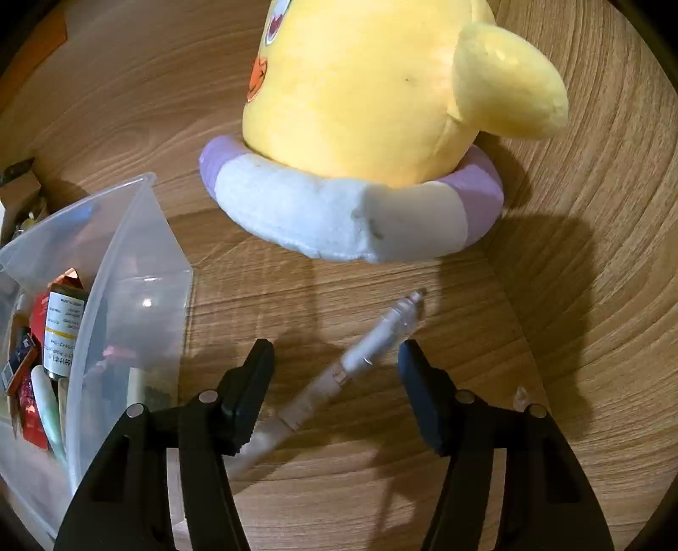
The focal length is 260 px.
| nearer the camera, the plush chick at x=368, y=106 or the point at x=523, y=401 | the plush chick at x=368, y=106 |
